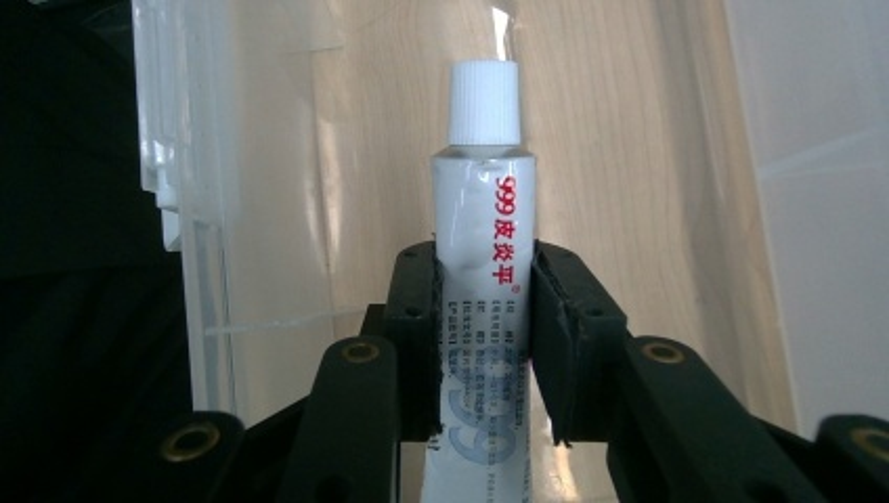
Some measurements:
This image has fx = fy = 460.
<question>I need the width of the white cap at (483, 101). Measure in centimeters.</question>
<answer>Something like 1.3 centimeters.</answer>
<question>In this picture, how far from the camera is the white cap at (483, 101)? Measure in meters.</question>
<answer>I'd estimate 0.087 meters.</answer>
